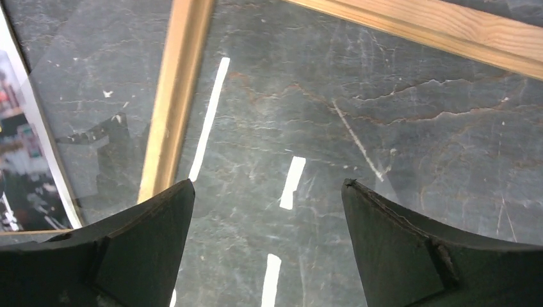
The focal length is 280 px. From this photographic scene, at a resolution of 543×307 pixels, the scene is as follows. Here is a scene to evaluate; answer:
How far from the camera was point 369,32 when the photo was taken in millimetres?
179

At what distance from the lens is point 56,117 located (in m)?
0.29

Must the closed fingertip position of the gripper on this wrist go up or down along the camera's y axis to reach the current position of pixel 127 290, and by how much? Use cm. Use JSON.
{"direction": "down", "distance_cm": 2.3}

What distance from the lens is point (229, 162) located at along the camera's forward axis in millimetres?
237

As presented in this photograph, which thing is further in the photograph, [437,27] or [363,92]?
[363,92]

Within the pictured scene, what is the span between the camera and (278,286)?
0.25 m

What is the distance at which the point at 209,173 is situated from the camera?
0.25 m

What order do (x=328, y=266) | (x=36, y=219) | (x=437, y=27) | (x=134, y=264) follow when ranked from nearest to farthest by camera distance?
(x=134, y=264)
(x=437, y=27)
(x=328, y=266)
(x=36, y=219)

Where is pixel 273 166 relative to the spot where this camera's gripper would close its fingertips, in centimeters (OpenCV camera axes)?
(0.5, -0.7, 7.5)

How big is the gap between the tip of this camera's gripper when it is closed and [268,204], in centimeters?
9.0

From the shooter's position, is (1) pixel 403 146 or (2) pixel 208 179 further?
(2) pixel 208 179

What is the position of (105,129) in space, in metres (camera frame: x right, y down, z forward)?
(-0.164, -0.025, 0.273)

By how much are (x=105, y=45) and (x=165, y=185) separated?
0.453 feet

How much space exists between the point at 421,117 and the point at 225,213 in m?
0.17

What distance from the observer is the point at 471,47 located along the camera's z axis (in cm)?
15.8

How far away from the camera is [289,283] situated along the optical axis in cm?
25.0

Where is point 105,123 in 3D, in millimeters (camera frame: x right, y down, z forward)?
(-162, -30, 271)

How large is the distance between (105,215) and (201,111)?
178 millimetres

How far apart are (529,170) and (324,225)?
0.14 metres

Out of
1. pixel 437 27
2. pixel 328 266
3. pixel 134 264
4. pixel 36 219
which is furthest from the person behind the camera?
pixel 36 219

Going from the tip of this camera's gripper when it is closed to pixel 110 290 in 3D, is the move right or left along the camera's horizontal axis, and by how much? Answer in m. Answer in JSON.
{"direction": "left", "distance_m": 0.040}

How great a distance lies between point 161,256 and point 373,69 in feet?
0.55

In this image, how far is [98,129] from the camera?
0.904ft

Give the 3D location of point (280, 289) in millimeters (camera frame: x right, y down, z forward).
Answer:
(10, 125, 254)

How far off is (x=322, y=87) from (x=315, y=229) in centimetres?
11.4

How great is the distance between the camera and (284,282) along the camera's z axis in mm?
251

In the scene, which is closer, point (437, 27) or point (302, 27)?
point (437, 27)
